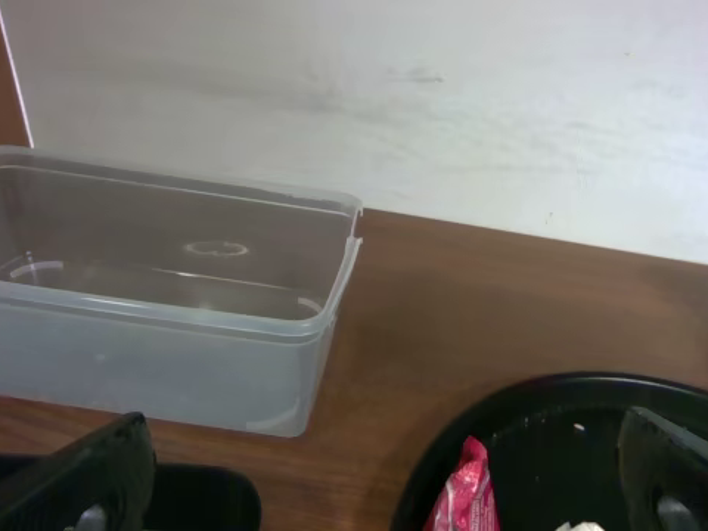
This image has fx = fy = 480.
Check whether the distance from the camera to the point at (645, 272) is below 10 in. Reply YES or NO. NO
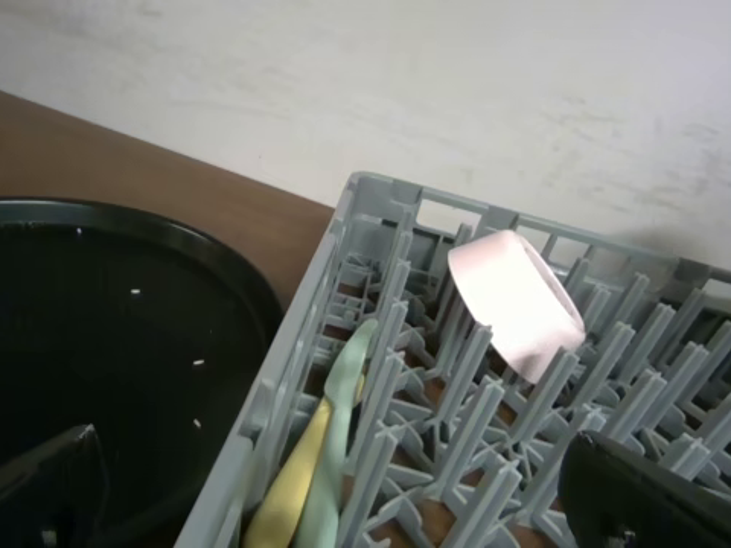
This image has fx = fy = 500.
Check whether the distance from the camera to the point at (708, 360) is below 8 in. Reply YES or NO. NO
